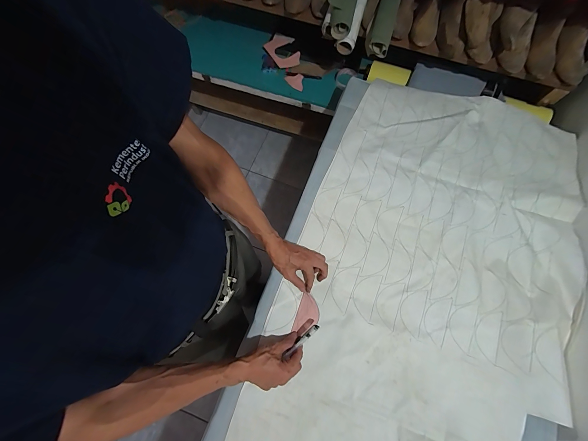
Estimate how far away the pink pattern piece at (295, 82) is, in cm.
100.8
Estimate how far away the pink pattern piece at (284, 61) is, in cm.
103.4
